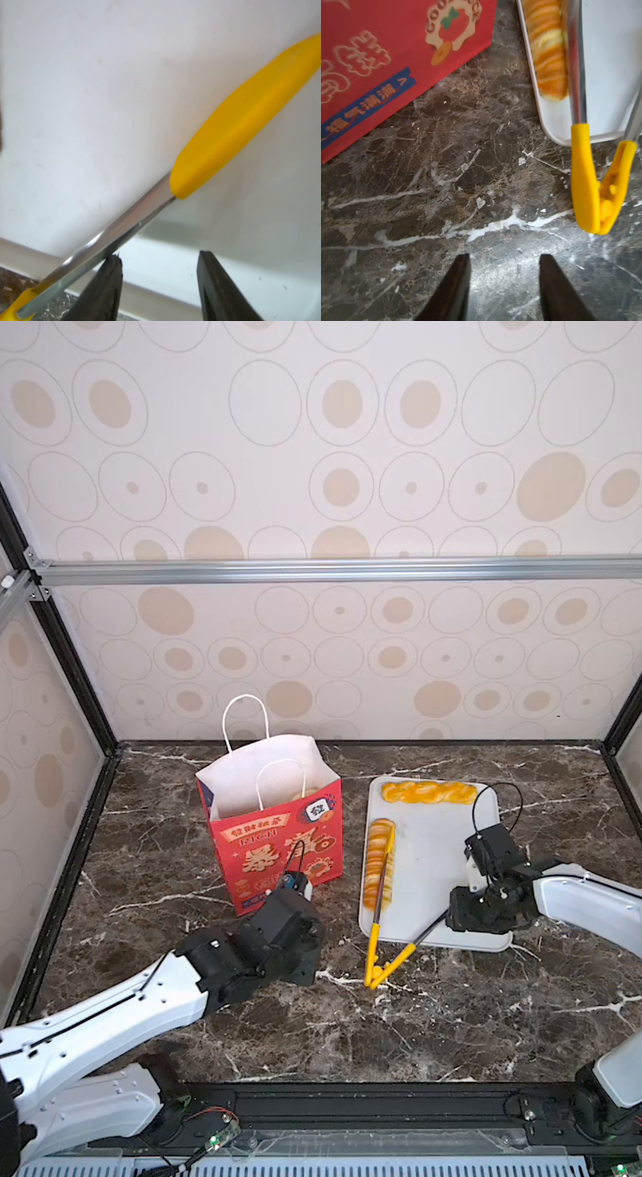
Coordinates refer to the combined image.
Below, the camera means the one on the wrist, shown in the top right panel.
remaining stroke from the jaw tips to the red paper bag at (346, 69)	6 cm
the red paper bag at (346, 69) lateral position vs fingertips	10 cm to the left
